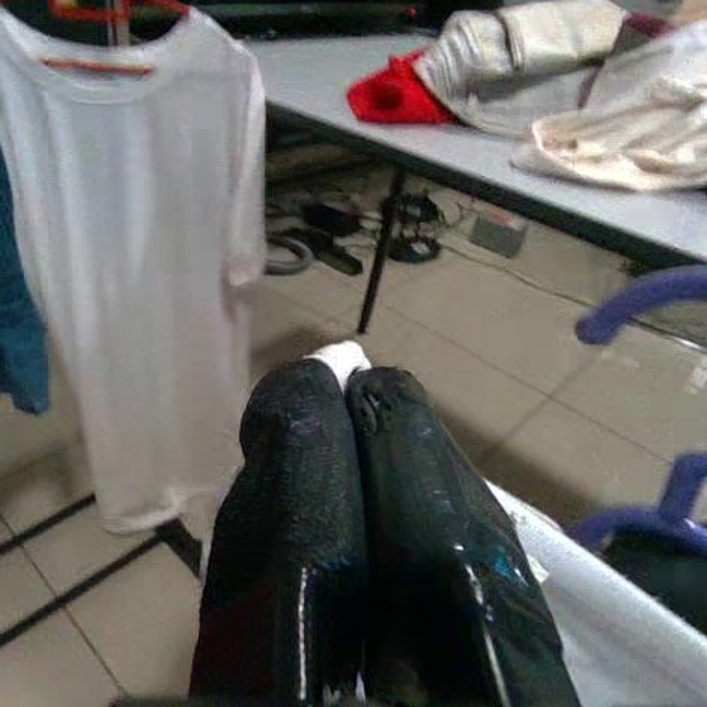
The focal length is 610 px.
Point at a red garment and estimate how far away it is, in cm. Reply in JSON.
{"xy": [390, 97], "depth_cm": 66.4}
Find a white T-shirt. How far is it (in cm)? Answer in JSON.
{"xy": [136, 169], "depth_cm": 67.2}
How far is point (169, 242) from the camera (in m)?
0.734
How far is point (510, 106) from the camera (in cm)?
65.7
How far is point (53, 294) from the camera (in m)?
0.722
